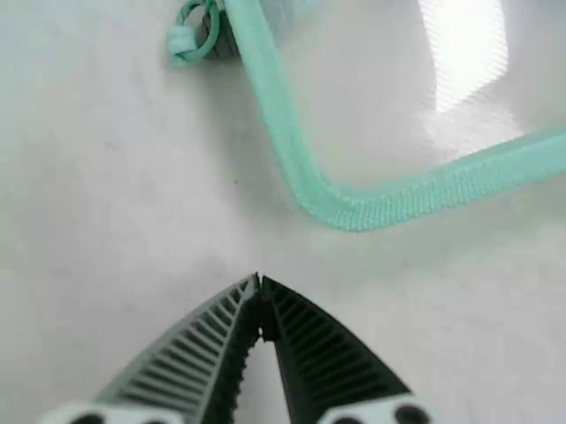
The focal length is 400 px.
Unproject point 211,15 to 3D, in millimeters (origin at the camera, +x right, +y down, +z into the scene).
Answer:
(-31, -85, 172)

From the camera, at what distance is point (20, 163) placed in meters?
0.193

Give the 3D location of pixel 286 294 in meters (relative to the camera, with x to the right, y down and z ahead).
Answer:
(0.001, 0.025, 0.122)

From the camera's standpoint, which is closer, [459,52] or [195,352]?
[195,352]

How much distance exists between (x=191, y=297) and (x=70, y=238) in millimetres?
64

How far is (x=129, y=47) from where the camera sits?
0.192 meters

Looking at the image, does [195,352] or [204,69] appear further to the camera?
[204,69]

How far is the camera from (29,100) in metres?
0.197

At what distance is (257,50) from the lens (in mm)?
172

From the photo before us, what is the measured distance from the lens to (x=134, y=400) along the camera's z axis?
3.23 inches

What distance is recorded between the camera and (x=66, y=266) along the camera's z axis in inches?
7.20

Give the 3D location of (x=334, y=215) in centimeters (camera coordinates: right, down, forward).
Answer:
(2.1, 0.1, 17.0)

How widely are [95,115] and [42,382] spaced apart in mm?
124

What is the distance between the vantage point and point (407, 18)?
0.588 feet

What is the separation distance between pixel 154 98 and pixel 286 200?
7.9cm

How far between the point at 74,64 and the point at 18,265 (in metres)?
0.100

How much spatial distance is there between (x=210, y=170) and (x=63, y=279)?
0.084 meters

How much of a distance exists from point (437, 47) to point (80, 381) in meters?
0.215

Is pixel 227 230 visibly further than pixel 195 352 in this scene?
Yes

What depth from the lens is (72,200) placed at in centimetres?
18.7

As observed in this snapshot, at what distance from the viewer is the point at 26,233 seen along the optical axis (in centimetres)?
18.8
